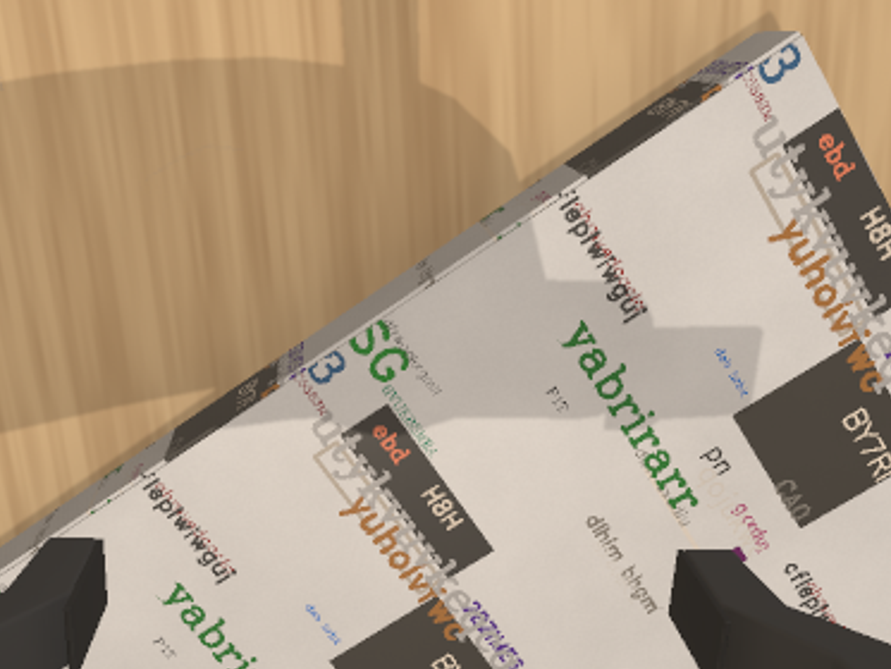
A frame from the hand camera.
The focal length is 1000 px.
**The spot at <567, 247> relative to the end effector axis, up/down, as seen from the wrist camera (cm)? Format: JSON Use signs: + is down.**
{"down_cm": -4.5}

**left or right of the gripper, the book? Format: JSON**
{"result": "right"}

**How far is the spot at <767, 180> displaced sideways from the gripper fingers (cm)? Format: JSON Count right as positive.**
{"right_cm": 8.2}

**Is the pointing axis of your fingers within 4 centimetres of the spot at <586, 99>? Format: JSON**
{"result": false}

**Report the spot at <767, 180>'s offset above or below the gripper's aim line in the gripper's frame. Measure in cm. Format: JSON Use signs: + is down.**
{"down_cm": -5.9}

